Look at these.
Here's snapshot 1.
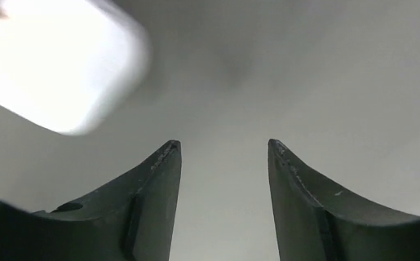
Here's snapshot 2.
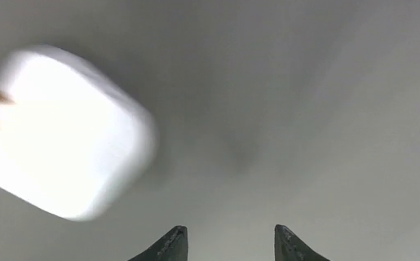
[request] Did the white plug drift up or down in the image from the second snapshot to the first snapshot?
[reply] up
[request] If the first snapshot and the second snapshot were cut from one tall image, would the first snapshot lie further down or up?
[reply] down
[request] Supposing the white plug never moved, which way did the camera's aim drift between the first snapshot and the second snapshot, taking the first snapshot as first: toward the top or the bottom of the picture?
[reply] the top
